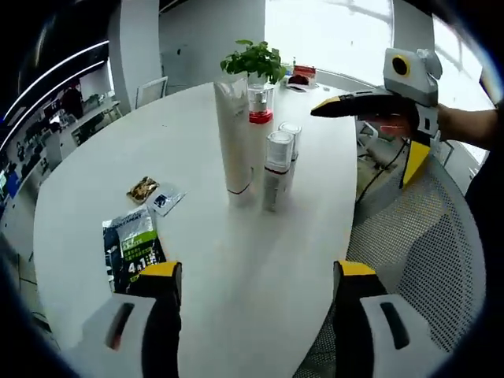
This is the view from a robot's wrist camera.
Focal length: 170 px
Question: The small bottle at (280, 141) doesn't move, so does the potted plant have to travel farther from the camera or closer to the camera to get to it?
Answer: closer

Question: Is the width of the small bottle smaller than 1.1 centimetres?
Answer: nope

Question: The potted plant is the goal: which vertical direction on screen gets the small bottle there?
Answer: up

